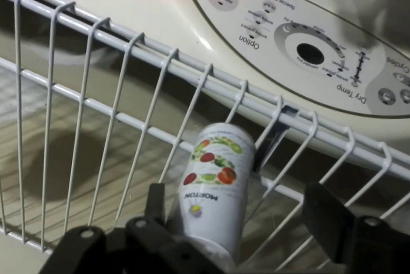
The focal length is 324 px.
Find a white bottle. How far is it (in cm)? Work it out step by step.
Position in the image: (218, 195)
Edges: (178, 186), (247, 196)
Apparent size = sqrt((247 - 178)**2 + (196 - 186)**2) = 70 px
Actual size ~ 3.8 cm
Distance = focal length * actual size / apparent size = 324 * 3.8 / 70 = 17.6 cm
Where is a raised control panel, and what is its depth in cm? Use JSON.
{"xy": [333, 58], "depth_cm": 37.3}
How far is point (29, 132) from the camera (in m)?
0.56
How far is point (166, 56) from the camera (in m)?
0.21
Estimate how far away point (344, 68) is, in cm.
37.1
